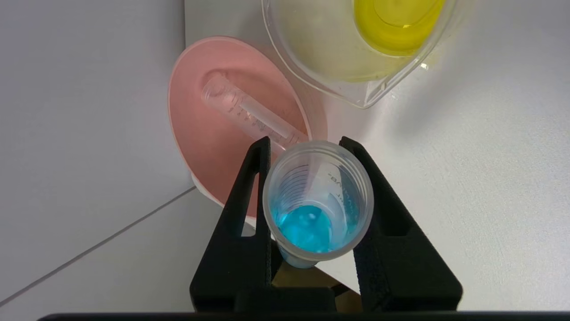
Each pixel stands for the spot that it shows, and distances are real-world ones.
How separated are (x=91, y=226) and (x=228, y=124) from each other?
18.7 centimetres

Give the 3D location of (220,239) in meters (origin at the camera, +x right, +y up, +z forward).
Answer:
(-0.017, -0.022, 0.077)

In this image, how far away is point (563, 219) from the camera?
193 millimetres

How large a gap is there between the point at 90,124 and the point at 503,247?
36.9 cm

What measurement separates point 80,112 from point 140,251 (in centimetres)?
21.6

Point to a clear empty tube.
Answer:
(249,116)

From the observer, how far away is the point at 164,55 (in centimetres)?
30.3

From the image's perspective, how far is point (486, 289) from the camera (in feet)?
0.799

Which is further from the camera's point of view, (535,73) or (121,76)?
(121,76)

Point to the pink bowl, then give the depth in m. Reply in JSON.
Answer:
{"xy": [209, 146], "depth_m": 0.290}

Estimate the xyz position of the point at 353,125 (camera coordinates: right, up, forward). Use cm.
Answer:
(6.3, 2.9, 25.6)

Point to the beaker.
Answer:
(356,66)

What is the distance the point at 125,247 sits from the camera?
363 mm

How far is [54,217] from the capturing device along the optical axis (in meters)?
0.271

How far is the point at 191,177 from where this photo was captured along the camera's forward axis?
0.423m

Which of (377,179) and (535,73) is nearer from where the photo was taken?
(377,179)

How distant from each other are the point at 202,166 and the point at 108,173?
10.7cm

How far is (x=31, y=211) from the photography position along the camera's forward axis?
25.3 centimetres

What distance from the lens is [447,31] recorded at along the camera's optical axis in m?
0.188

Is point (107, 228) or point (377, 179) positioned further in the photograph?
point (107, 228)
